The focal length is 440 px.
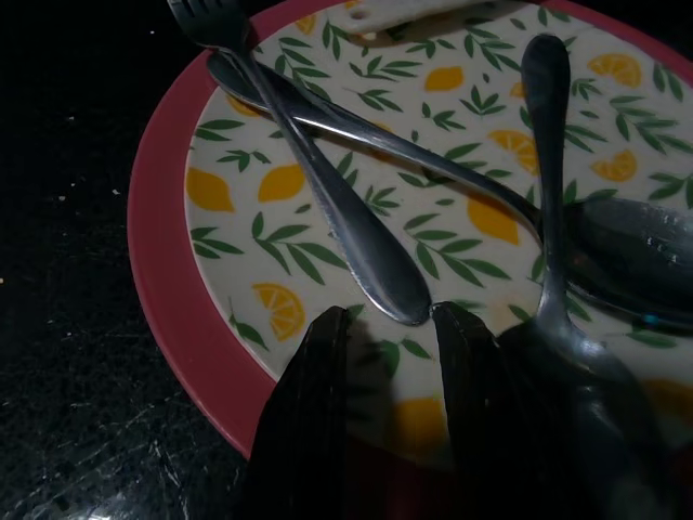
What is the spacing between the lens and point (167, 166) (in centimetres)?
12.6

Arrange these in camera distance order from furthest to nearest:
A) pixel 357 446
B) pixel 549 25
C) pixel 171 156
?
pixel 549 25 → pixel 171 156 → pixel 357 446

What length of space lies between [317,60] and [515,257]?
0.342 feet

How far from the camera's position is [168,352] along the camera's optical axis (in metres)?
0.10

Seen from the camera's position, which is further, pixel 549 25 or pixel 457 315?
pixel 549 25

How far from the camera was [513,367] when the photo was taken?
0.08 meters

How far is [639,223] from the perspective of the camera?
0.406ft

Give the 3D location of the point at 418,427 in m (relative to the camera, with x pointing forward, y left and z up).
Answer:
(0.099, -0.015, -0.038)

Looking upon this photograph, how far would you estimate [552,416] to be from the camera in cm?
7.2

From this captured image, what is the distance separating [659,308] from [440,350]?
59 millimetres

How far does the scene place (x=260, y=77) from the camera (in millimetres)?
147

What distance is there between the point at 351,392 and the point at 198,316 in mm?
40

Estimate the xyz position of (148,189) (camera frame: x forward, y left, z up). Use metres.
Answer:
(0.121, 0.056, 0.019)

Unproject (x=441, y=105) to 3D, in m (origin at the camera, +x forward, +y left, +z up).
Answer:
(0.162, -0.033, 0.056)

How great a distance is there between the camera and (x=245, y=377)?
0.327 ft

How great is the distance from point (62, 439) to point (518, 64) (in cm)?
19.2

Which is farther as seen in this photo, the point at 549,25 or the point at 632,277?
the point at 549,25

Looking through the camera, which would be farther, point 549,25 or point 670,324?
point 549,25

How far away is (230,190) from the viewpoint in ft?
0.42

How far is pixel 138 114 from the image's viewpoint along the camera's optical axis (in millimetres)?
162

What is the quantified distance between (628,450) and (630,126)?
0.377 feet

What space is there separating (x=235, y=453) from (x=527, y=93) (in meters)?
0.15

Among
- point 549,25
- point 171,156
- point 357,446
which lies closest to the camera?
point 357,446
